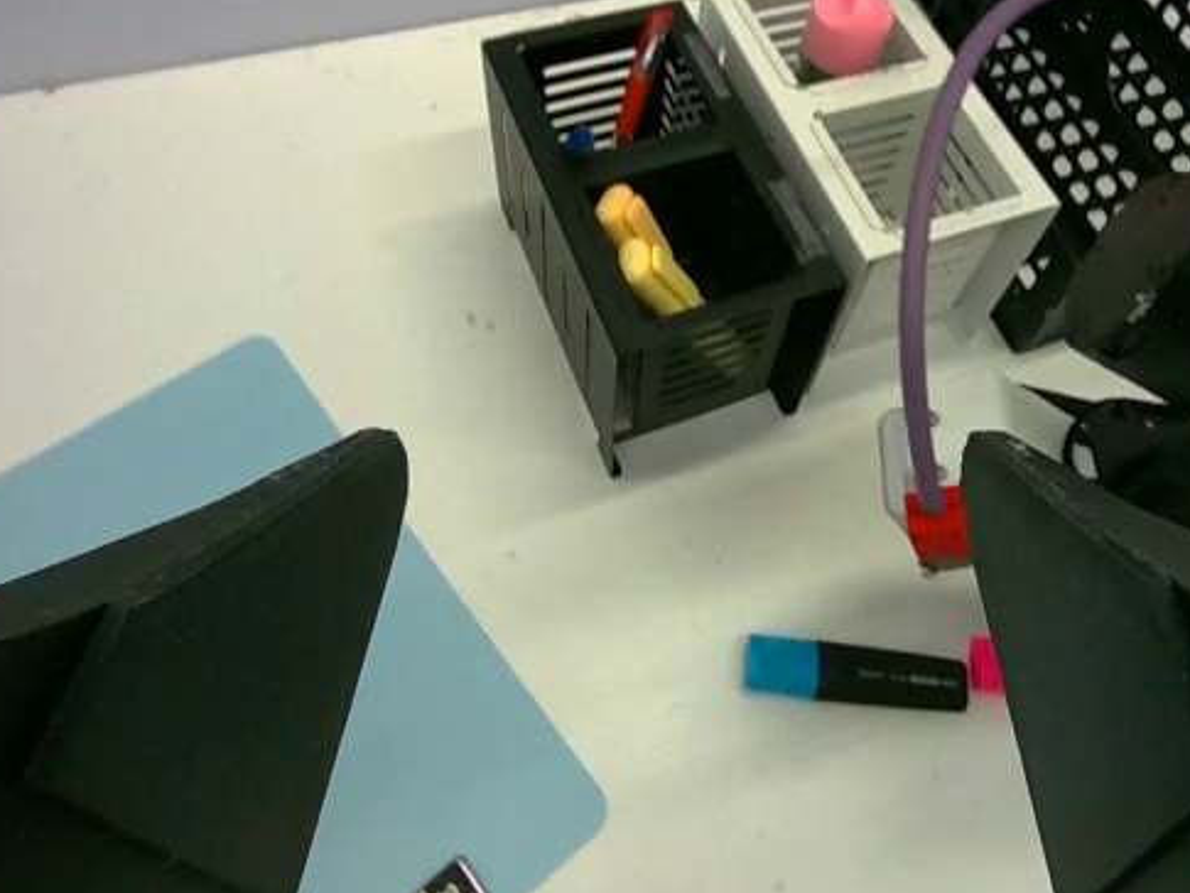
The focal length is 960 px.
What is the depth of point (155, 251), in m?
0.530
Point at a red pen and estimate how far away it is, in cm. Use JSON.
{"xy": [653, 35], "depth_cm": 47.4}
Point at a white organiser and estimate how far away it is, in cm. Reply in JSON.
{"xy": [845, 138], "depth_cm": 48.4}
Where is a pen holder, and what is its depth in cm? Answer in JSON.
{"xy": [720, 195], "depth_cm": 46.4}
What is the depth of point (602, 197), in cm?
42.8
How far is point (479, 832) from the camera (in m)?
0.403
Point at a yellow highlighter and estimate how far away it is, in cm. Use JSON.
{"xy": [653, 278], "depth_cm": 40.9}
